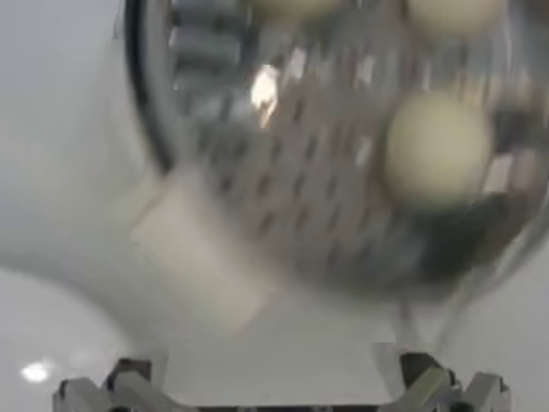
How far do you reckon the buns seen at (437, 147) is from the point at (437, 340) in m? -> Approx. 0.327 meters.
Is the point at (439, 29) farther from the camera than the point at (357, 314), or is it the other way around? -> The point at (357, 314).
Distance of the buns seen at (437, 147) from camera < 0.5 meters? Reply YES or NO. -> YES.
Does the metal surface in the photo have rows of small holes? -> Yes, it does.
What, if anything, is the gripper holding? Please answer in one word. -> Nothing
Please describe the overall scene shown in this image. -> The image is a blurry view of a shiny, perforated metal vessel on a pale surface, with several round, cream-coloured items inside it. A pale, block-like shape appears at the vessel's edge, and part of a glossy white object is visible at the lower left. Parts of a grey and black gripper can be seen along the bottom of the frame.
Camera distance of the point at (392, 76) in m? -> Approx. 0.340 meters.
